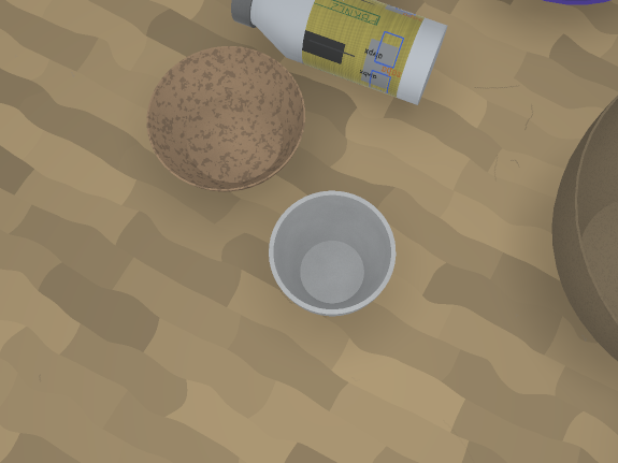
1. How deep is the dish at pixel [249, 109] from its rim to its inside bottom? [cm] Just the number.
3.0
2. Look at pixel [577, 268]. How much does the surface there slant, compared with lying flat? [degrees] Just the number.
87
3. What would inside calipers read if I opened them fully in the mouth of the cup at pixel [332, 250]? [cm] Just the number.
6.3
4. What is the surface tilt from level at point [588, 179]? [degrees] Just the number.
52
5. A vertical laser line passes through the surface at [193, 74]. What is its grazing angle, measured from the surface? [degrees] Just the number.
27
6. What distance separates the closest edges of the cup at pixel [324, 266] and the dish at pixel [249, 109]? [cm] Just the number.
3.3
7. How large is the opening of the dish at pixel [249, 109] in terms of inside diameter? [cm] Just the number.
9.7
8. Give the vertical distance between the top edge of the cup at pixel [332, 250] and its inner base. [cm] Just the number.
5.6
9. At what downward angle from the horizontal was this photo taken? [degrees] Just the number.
74
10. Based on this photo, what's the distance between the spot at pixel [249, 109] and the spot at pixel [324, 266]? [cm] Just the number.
12.3
